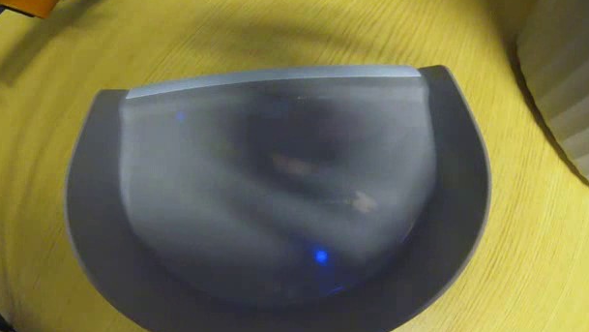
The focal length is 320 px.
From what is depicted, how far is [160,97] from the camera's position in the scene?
0.147 meters

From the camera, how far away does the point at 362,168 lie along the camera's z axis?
141 mm

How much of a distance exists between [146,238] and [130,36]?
17.8 cm

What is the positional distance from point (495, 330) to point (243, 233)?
0.159m

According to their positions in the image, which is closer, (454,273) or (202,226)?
(454,273)

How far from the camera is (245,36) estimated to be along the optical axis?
0.188 metres

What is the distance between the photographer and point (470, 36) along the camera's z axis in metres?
0.189

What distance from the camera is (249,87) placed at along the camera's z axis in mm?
147

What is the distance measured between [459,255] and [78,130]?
231 mm

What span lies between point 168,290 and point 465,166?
146mm

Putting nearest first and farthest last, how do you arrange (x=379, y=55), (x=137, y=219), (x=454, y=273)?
(x=454, y=273) < (x=137, y=219) < (x=379, y=55)

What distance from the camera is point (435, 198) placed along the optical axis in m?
0.133

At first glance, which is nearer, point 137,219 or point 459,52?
point 137,219

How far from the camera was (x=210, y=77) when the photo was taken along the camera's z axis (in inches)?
5.79

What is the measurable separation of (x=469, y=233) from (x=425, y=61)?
0.434 feet

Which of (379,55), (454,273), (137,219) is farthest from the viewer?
(379,55)

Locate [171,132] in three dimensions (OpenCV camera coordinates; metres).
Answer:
(-0.061, -0.020, 0.145)

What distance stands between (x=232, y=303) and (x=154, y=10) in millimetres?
247

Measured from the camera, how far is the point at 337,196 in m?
0.137

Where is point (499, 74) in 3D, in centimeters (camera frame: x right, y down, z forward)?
(14.9, -7.7, 17.8)

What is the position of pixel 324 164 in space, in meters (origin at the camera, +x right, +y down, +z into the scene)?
(0.014, -0.001, 0.141)

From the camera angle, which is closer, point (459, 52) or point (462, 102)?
point (462, 102)

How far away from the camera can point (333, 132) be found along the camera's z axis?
0.144 m
